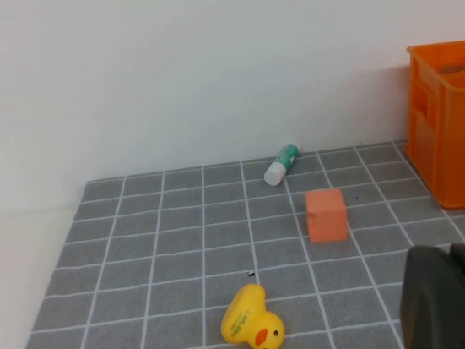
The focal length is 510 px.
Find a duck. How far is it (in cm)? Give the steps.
Location: (252, 320)
Edges: (224, 316), (278, 316)
Apparent size = 278 − 224 = 54 px
Physical size ≈ 4.2 cm
Depth = focal length × physical size ÷ apparent size = 510 × 4.2 ÷ 54 = 39.7 cm
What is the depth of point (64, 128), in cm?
62.9
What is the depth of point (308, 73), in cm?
61.4
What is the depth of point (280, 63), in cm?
60.6
